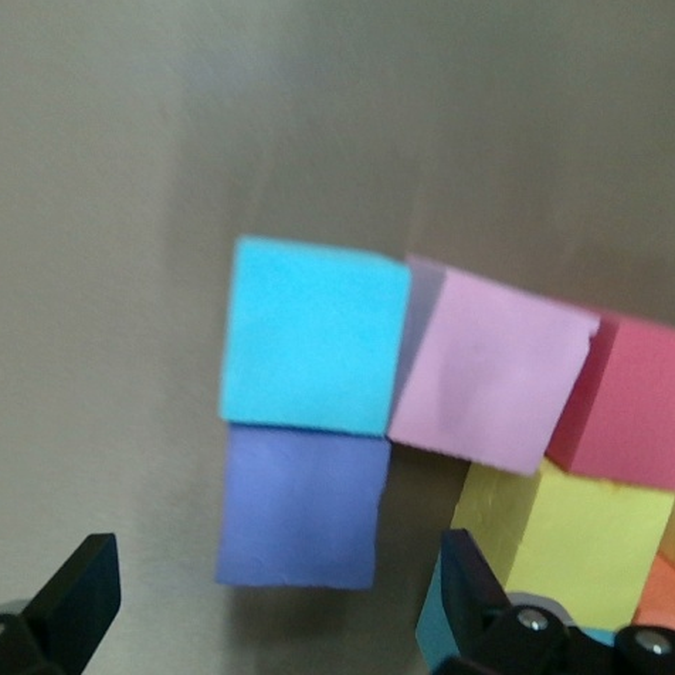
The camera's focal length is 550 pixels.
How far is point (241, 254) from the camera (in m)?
0.174
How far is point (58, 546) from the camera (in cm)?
25.8
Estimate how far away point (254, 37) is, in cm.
21.7
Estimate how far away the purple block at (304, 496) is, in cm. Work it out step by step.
True span ≈ 5.6 cm
Edge pixels: (296, 584), (310, 432)
Span in pixels = sqrt((310 - 296)^2 + (584 - 432)^2) = 153 px
Distance = focal length * true span / span in pixels = 550 * 5.6 / 153 = 20.1 cm
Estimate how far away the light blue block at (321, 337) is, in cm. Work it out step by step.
True span ≈ 5.8 cm
Edge pixels: (227, 327), (399, 346)
Span in pixels = sqrt((399 - 227)^2 + (346 - 327)^2) = 173 px
Distance = focal length * true span / span in pixels = 550 * 5.8 / 173 = 18.4 cm
